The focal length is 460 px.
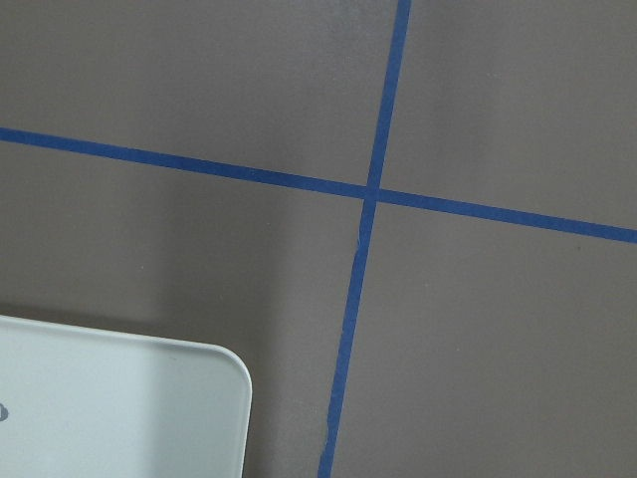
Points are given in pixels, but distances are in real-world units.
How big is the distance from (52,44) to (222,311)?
0.246 meters

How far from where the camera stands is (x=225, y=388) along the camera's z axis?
0.358 m

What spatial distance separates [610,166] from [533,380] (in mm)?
177

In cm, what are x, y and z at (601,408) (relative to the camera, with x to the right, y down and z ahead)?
(22.3, 13.5, 36.1)

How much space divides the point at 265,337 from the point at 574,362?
9.60 inches

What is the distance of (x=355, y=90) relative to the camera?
1.160ft

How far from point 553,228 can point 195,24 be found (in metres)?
0.319

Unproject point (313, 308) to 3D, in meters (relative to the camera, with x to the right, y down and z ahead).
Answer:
(-0.004, 0.055, 0.359)

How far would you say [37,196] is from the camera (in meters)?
0.358

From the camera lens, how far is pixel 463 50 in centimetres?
35.2

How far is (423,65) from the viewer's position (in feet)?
1.157

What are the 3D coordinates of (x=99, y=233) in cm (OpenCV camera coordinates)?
(-17.2, -0.3, 35.9)

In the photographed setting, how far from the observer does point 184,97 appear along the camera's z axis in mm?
355

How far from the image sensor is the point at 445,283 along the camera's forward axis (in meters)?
0.358

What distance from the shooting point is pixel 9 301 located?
36.1cm

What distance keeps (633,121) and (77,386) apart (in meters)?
0.479

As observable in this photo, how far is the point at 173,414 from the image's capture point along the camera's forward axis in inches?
14.13

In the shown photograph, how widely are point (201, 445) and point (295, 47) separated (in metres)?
0.318
